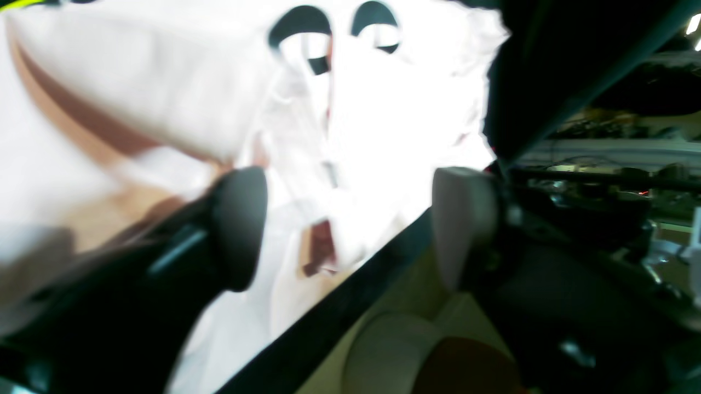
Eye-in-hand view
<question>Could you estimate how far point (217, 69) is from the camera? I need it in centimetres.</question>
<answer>13.6 centimetres.</answer>
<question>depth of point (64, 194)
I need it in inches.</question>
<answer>4.2 inches.</answer>
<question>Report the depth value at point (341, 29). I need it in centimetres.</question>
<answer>18.9 centimetres.</answer>
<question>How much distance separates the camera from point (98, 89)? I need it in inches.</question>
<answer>4.2 inches.</answer>
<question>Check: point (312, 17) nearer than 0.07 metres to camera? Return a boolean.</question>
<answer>False</answer>
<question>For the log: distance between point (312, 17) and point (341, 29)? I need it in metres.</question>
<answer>0.023 metres.</answer>
